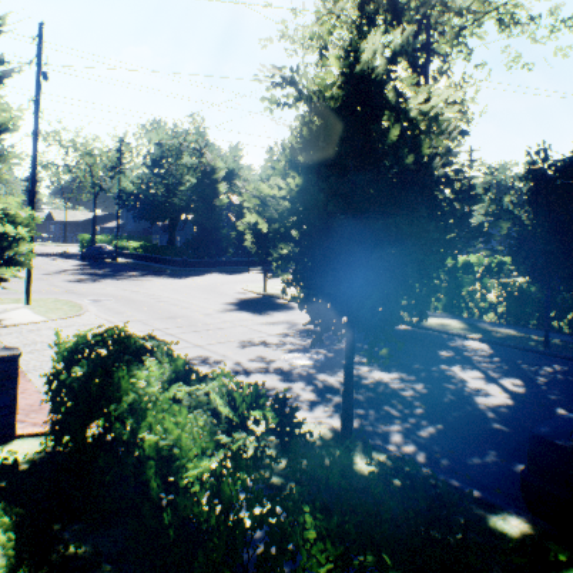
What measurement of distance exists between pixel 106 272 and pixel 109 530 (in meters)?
31.7

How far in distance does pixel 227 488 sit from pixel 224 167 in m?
46.5

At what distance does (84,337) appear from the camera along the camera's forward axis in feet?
23.7

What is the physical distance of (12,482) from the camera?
602 cm

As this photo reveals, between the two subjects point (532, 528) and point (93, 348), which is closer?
point (532, 528)

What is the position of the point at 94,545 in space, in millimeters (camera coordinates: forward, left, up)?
(5168, 1923, -2561)

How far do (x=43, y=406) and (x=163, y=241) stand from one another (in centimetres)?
6216

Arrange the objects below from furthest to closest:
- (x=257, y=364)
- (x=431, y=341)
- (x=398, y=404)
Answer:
(x=431, y=341) → (x=257, y=364) → (x=398, y=404)

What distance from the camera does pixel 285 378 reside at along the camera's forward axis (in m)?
11.1

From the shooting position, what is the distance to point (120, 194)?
144 feet

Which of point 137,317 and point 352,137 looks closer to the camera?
point 352,137

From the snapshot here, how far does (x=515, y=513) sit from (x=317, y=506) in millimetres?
4065

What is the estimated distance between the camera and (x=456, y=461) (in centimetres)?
735

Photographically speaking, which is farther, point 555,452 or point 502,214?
point 502,214

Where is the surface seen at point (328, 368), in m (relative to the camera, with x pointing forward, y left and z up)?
(11.91, -1.09, -1.98)

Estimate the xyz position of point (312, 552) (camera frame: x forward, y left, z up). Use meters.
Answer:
(2.79, -0.16, -1.46)

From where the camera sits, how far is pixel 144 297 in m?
23.3

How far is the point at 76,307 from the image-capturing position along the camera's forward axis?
19.4 metres

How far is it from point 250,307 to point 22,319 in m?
8.74

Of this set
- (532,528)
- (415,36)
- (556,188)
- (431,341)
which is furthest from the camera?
(415,36)

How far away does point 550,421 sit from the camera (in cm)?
575

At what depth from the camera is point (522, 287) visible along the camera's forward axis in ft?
56.6

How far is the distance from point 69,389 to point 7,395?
3.64 feet
